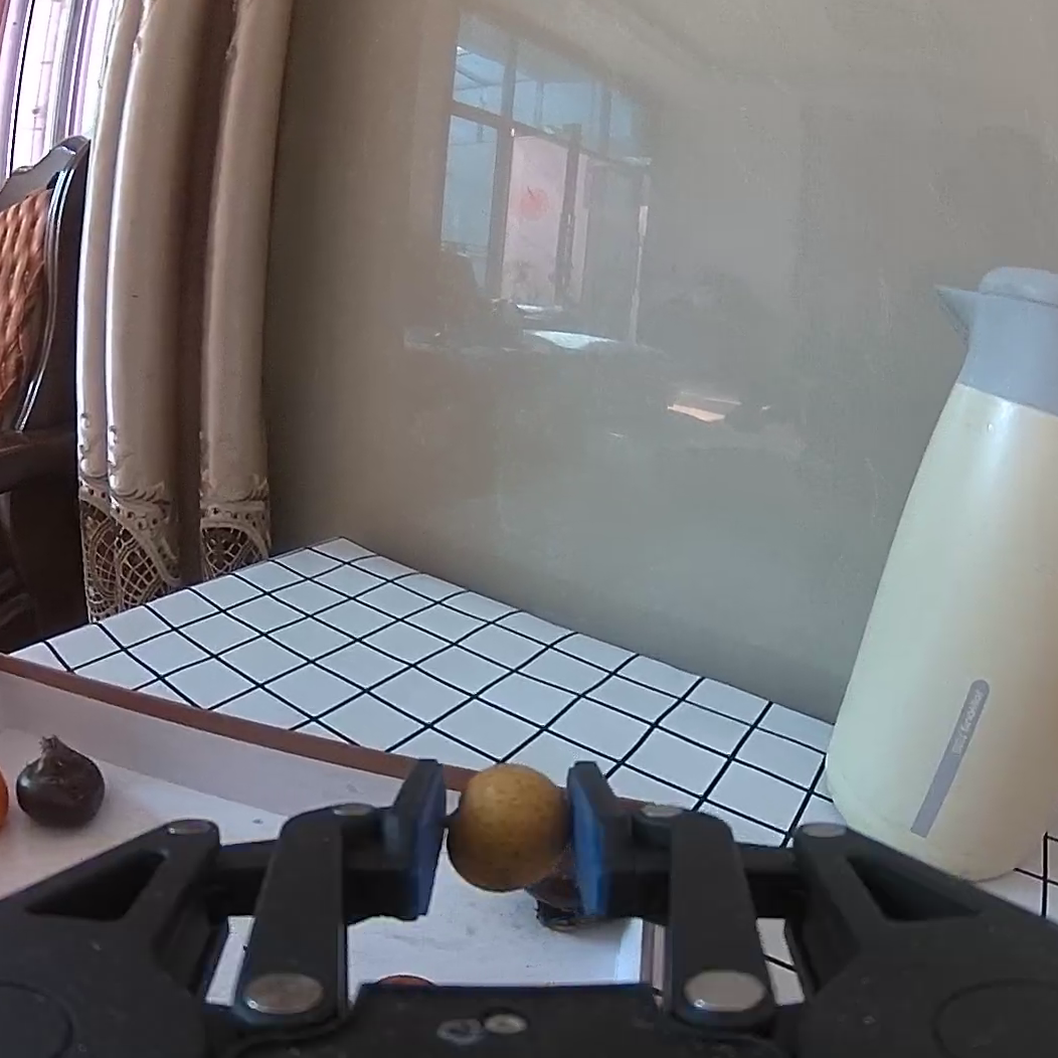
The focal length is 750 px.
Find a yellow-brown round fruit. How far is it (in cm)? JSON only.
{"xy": [508, 827], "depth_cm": 12.3}
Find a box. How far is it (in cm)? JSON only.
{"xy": [192, 723], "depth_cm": 30.8}
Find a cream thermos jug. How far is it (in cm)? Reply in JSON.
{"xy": [1028, 581], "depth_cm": 24.8}
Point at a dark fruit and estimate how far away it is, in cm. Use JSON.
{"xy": [61, 782], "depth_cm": 27.7}
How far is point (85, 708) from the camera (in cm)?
31.6
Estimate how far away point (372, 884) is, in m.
0.091
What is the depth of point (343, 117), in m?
0.543
